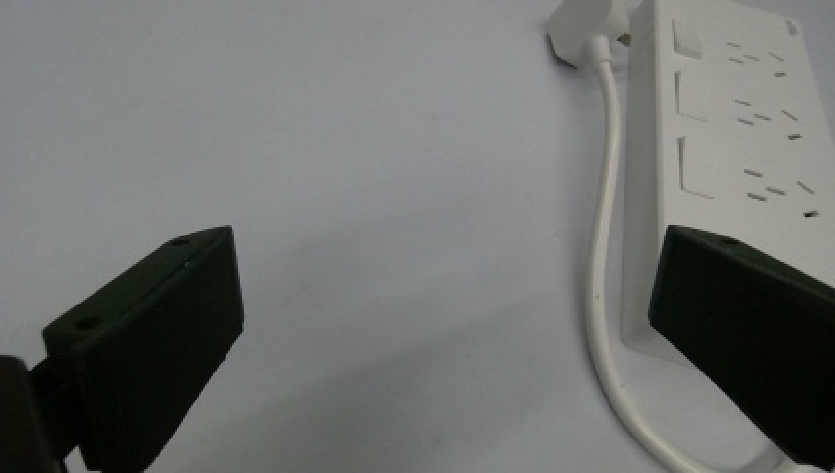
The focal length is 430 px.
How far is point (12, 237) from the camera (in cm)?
15.4
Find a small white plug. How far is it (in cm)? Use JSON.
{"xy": [583, 18], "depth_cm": 22.2}
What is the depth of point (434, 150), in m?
0.199
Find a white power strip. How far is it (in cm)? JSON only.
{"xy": [731, 154], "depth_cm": 18.8}
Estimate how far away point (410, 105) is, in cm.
21.0
